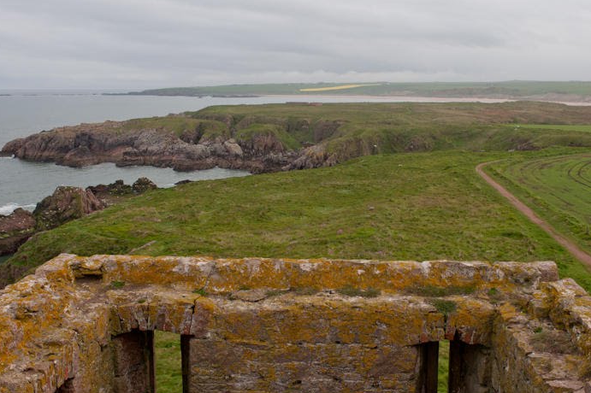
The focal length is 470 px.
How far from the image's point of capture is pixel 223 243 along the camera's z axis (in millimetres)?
24380

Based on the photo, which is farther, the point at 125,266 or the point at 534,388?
the point at 125,266

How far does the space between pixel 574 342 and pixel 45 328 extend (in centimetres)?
772

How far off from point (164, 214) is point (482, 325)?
27.0 metres

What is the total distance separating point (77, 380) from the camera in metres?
7.22

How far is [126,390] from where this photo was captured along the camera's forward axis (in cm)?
844

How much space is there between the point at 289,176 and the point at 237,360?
1402 inches

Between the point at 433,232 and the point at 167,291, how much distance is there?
1775 centimetres

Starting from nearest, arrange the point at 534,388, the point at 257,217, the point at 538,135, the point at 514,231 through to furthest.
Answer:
1. the point at 534,388
2. the point at 514,231
3. the point at 257,217
4. the point at 538,135

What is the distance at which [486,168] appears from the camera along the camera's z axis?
39.7m

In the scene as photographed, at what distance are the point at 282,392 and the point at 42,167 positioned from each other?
81.3 meters

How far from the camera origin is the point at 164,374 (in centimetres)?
1300

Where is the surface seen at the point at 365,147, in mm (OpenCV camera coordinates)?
(9883, -6921, 64293)

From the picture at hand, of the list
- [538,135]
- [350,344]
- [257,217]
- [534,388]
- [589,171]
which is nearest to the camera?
[534,388]

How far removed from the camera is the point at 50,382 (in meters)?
6.54

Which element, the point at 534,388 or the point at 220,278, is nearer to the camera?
the point at 534,388

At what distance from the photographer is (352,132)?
70.6 m

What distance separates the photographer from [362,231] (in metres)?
24.2

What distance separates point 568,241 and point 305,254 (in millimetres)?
12134

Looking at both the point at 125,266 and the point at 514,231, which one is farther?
the point at 514,231

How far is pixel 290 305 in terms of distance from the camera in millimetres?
7789

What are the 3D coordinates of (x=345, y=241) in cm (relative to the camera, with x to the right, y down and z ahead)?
(251, 218, 2287)

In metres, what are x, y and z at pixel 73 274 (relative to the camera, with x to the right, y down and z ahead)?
(-4.01, 1.40, 8.87)
